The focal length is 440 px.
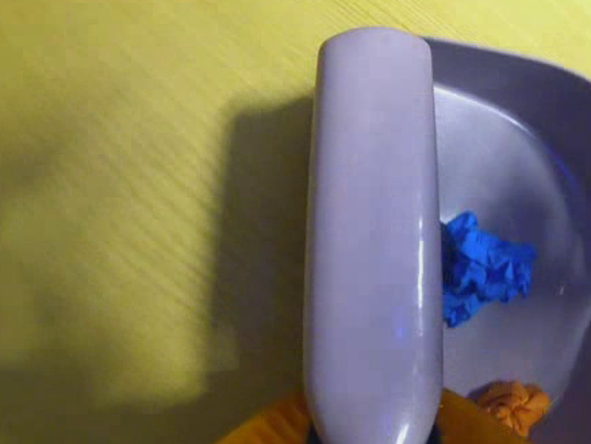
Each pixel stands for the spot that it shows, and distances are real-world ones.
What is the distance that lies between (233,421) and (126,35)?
0.688 ft

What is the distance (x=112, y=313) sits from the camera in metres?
0.176

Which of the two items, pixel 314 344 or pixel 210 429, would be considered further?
pixel 210 429

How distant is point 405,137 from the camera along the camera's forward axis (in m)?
0.118

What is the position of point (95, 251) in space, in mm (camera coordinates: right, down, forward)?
(-89, 16, 177)

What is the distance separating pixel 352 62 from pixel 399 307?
0.084 meters

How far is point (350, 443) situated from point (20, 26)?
257 millimetres

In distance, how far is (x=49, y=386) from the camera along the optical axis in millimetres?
169

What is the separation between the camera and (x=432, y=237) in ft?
0.371

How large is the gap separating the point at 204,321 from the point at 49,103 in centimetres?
13.6

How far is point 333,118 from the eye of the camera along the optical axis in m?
0.123

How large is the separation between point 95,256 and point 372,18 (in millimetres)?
189

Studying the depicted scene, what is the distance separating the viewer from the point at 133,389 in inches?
6.86

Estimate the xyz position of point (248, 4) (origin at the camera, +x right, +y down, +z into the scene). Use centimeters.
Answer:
(-2.8, -12.3, 19.3)

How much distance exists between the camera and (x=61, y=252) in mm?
175

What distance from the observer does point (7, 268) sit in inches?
6.71

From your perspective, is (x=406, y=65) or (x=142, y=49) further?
(x=142, y=49)

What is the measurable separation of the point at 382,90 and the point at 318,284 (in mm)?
67

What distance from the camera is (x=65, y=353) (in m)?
0.171

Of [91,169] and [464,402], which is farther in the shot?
[91,169]

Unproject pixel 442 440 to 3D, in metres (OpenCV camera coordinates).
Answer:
(0.037, 0.069, 0.100)
